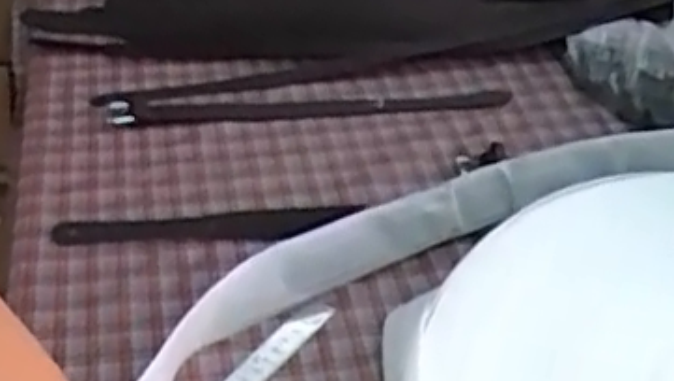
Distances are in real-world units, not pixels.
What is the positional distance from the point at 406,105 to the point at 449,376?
329 mm

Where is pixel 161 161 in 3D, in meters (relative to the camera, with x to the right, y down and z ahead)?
(-0.134, -0.022, 0.793)

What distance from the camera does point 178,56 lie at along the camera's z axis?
0.923 meters

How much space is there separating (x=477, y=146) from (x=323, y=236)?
0.614 feet

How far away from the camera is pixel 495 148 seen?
782 millimetres

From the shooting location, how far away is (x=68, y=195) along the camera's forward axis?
2.462ft

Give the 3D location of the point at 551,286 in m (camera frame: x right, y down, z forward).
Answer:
(0.127, 0.056, 0.633)

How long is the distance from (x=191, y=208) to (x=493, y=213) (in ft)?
0.693

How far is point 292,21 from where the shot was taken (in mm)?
950

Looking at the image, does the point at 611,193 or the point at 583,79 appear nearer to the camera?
the point at 611,193

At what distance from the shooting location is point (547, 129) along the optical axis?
2.778ft

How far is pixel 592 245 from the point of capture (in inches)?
25.94

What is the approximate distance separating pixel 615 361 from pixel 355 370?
0.148m

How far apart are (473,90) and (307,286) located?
287 mm

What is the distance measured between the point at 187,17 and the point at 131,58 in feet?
0.355

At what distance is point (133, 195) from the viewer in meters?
0.756

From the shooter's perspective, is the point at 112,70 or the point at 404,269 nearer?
the point at 404,269

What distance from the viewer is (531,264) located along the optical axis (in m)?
0.649

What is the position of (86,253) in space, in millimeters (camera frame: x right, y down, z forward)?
(-170, 42, 706)

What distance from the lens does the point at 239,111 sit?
846mm
